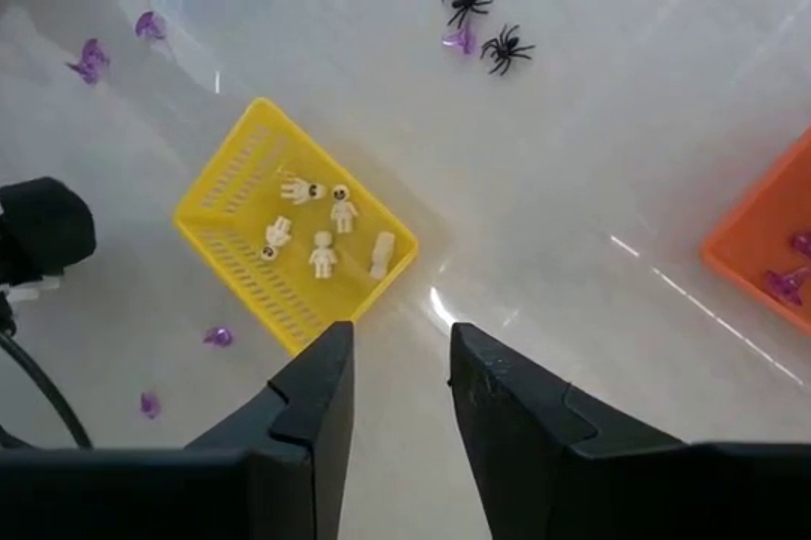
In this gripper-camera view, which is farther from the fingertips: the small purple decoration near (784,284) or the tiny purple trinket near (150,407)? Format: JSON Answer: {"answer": "tiny purple trinket"}
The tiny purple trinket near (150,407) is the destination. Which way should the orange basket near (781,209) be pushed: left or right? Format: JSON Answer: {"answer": "left"}
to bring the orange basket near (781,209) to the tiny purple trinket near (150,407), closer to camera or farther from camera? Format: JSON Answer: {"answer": "farther"}
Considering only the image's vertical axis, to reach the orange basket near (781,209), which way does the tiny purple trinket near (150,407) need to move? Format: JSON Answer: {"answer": "up"}
